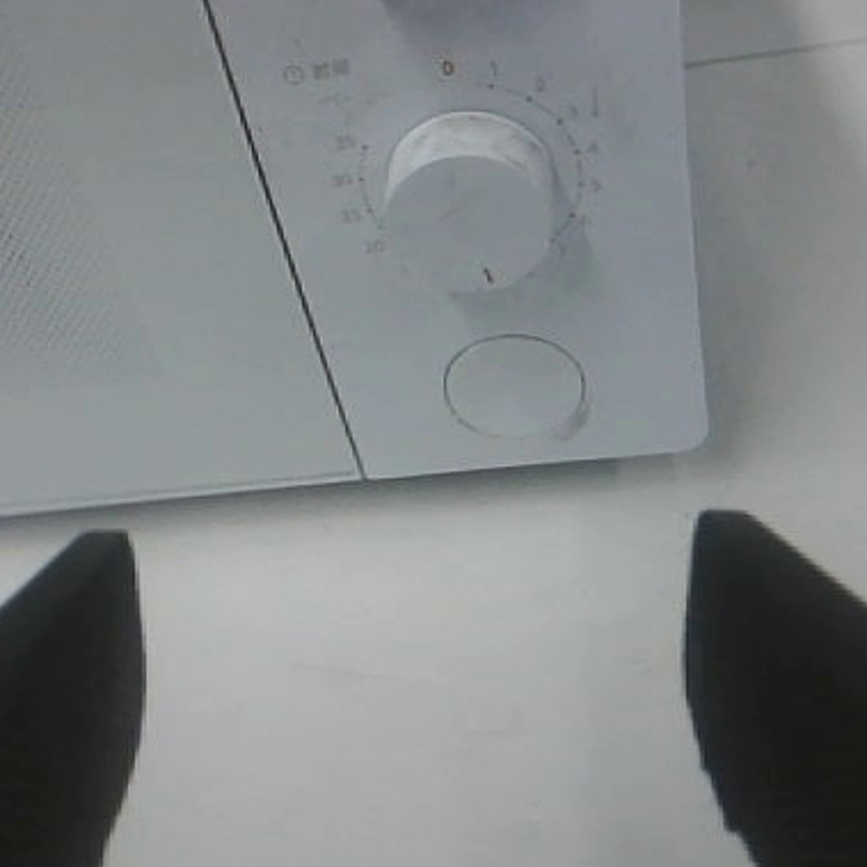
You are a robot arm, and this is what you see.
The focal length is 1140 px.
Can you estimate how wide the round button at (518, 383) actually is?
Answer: 3.5 cm.
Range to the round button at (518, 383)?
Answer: 28.7 cm.
